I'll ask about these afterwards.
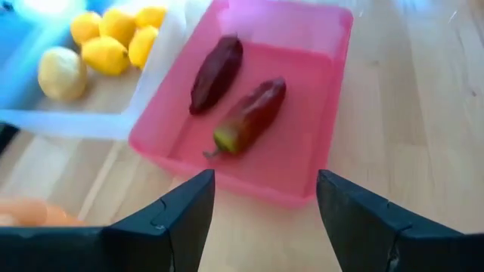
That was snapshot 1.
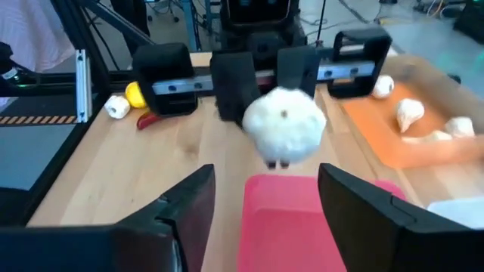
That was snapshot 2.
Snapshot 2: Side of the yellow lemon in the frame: left.
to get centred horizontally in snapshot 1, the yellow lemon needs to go right.
